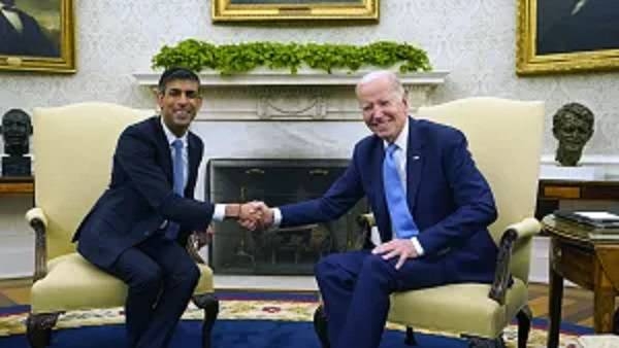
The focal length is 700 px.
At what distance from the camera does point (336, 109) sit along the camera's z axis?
5.13m

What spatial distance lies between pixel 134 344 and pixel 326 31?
3.17 meters

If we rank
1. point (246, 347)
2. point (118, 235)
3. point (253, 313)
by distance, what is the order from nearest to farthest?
point (118, 235) → point (246, 347) → point (253, 313)

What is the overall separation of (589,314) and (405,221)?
2.08m

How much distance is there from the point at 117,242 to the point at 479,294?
56.9 inches

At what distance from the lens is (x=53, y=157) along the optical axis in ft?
10.9

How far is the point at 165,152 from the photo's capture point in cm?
299

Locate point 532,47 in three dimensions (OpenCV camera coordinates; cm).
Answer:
(158, -89, 498)

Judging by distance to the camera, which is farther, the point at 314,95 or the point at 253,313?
the point at 314,95

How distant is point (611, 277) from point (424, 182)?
0.74 m

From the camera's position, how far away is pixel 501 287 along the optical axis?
8.23 feet

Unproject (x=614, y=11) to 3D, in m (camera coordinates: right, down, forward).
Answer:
(2.02, -1.08, 4.67)

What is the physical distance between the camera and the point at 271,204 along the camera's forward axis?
5.31 meters

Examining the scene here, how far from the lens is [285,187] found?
5301 millimetres

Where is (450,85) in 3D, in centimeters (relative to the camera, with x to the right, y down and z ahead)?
(105, -66, 523)

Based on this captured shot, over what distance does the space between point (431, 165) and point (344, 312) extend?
2.15ft

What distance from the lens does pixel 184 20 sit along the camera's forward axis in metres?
5.40

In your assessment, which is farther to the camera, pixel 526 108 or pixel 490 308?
pixel 526 108

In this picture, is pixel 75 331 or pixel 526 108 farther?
pixel 75 331

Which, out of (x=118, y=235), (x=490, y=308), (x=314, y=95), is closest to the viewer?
(x=490, y=308)

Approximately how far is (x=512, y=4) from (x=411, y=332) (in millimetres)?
2770

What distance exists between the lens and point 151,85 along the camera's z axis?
5.18m

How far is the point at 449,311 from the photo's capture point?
2.47 meters
